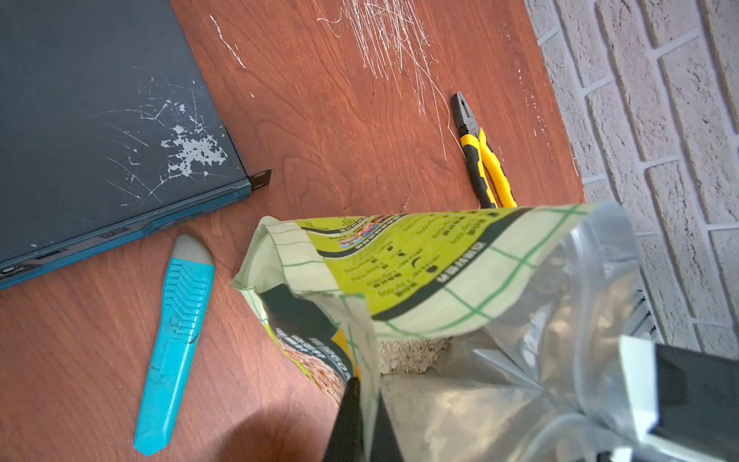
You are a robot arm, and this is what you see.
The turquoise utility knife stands 1.5 cm high.
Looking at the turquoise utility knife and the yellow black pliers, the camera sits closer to the turquoise utility knife.
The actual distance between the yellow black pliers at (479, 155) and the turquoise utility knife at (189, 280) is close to 36.2 cm.
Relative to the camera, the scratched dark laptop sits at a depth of 17.8 cm.
